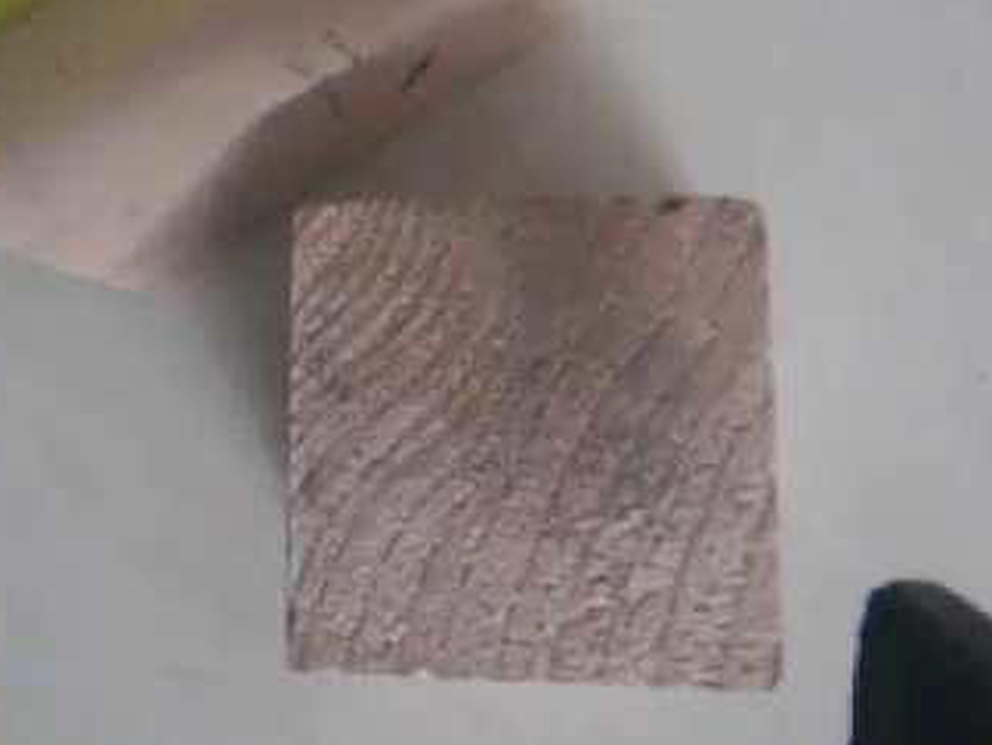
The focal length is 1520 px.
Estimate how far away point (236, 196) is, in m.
0.190
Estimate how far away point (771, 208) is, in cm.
20.3
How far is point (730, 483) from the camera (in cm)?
15.1
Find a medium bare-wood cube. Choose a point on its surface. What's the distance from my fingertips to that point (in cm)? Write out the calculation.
Where the fingertips would meet: pixel (415, 707), depth ~ 12.0 cm
Medium bare-wood cube: pixel (536, 496), depth ~ 15.3 cm
Forward = object depth - fingertip depth = 15.3 - 12.0 = 3.3 cm
Right of the fingertips ~ 1.3 cm
Down from the fingertips ~ -1.2 cm
Total distance = sqrt(forward**2 + right**2 + down**2) = sqrt(3.3**2 + 1.3**2 + (-1.2)**2) = 3.7 cm
